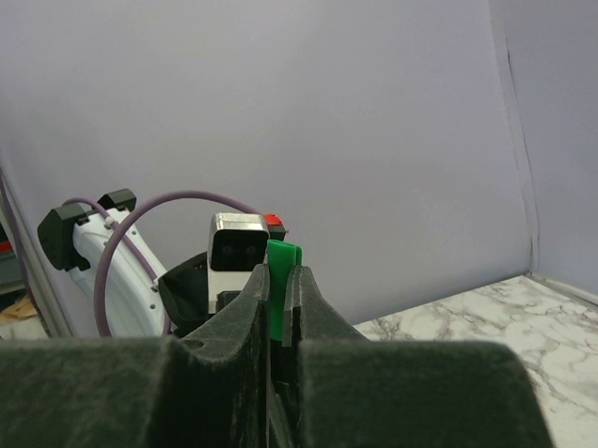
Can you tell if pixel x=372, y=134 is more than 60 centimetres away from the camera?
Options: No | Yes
Yes
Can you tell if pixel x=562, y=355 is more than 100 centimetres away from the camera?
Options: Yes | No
No
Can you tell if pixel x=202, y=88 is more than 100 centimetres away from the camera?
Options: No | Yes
No
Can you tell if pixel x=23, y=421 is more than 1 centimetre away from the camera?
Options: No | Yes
Yes
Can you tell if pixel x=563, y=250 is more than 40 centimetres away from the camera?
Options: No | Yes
Yes
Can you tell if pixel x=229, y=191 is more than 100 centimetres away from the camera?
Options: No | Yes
No
